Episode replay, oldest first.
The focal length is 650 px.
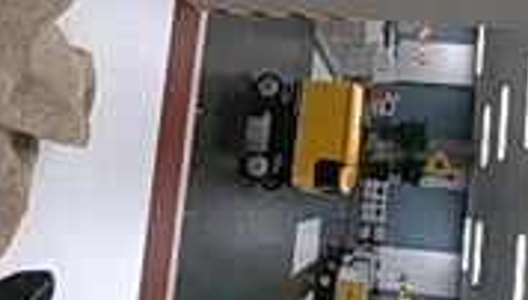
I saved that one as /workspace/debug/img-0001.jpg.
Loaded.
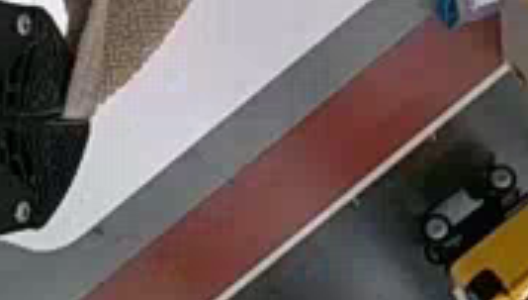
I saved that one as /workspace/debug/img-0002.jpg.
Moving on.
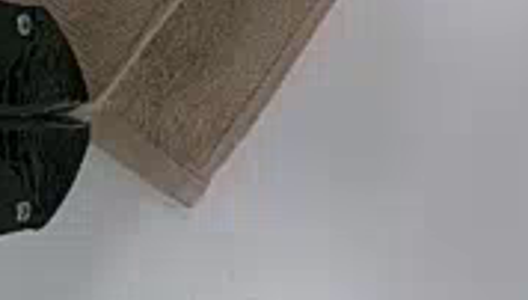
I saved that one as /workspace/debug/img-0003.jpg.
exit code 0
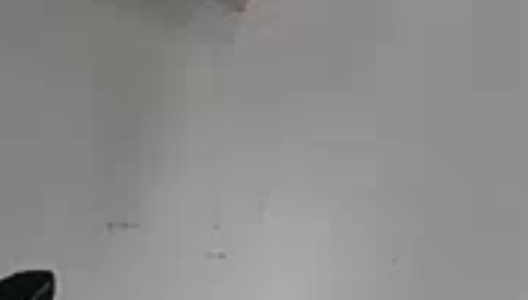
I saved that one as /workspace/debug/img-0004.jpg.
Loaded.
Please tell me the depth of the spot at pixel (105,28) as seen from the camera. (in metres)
0.27 meters or so.
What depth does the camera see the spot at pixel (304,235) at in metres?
The depth is 0.34 meters.
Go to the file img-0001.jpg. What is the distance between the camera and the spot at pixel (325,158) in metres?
Around 4.19 meters.
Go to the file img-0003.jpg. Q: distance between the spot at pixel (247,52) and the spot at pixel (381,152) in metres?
About 0.10 meters.
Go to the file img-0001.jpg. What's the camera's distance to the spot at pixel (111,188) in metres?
0.59 meters or so.
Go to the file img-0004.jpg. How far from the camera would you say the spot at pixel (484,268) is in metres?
About 0.41 meters.
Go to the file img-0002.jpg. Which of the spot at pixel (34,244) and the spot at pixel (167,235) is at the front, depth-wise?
It's the spot at pixel (34,244).
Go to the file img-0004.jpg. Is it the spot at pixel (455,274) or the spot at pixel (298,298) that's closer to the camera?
The nearer one is the spot at pixel (298,298).
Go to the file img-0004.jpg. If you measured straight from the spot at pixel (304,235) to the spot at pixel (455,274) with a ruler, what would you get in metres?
Best guess: 0.12 meters.
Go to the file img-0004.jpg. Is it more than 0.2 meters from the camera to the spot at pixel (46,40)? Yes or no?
yes
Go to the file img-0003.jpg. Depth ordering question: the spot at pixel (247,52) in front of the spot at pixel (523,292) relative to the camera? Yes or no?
yes
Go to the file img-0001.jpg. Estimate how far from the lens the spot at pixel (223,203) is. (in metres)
I'd estimate 4.02 meters.
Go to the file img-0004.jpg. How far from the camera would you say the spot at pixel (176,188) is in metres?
About 0.30 meters from the camera.
